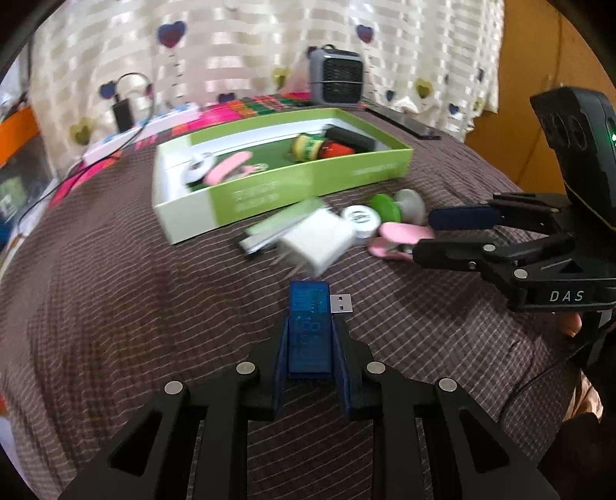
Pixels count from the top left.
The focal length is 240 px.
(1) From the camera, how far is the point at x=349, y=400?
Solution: I'd say 0.068 meters.
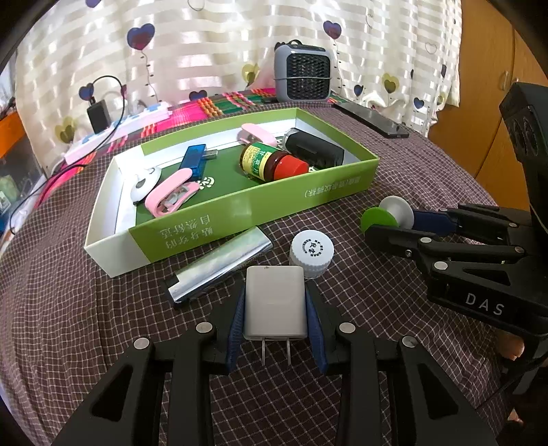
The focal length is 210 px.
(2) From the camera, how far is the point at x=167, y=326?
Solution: I'd say 0.106 meters.
